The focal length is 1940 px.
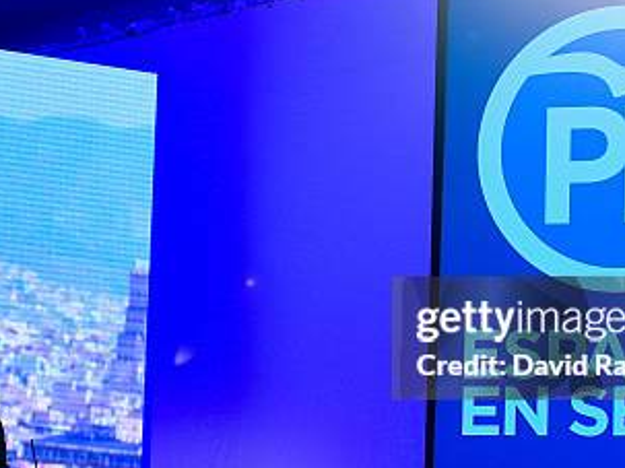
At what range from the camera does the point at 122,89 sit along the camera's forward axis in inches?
300

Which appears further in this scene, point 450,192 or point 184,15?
point 184,15

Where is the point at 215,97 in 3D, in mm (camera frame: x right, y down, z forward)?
(-381, -535, 7603)

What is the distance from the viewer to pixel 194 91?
7711 millimetres

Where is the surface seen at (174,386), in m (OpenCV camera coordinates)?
(-0.54, 0.60, 7.58)

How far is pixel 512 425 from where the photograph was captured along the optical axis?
629 cm

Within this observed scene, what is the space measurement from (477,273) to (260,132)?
4.33 feet

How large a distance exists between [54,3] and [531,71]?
255 centimetres

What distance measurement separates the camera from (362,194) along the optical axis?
6.95 m

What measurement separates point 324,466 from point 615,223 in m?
1.44

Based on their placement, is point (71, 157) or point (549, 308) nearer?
point (549, 308)

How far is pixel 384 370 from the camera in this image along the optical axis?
22.2 feet

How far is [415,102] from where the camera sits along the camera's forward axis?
682 cm

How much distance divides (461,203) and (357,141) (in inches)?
26.2

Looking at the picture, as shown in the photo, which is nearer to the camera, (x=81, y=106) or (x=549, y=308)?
(x=549, y=308)

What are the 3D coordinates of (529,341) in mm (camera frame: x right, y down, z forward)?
(702, 347, 6302)

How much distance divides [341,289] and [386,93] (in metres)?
0.72

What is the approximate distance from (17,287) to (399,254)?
5.15ft

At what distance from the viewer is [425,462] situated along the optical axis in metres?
6.41

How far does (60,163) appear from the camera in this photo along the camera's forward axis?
750 centimetres

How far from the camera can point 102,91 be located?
7591mm
